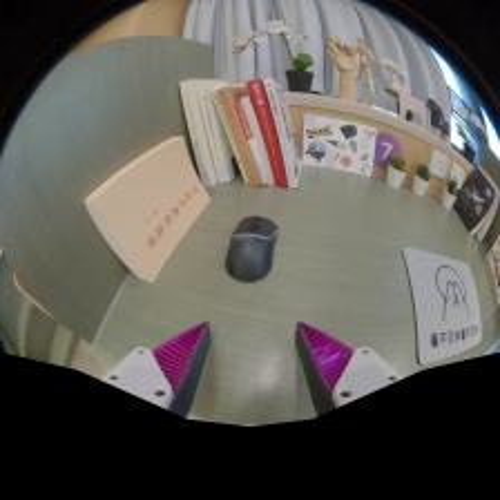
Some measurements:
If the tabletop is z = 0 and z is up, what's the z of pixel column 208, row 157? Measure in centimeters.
7.3 cm.
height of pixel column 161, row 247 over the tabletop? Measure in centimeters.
2.2 cm.
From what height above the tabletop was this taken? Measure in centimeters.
20.6 cm.
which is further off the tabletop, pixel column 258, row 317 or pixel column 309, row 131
Pixel column 309, row 131.
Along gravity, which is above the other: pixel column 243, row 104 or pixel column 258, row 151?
Pixel column 243, row 104.
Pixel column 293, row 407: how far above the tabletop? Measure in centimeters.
0.0 cm.
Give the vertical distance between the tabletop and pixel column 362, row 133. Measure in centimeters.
11.7 cm.
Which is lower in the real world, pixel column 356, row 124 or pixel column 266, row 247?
Pixel column 266, row 247.
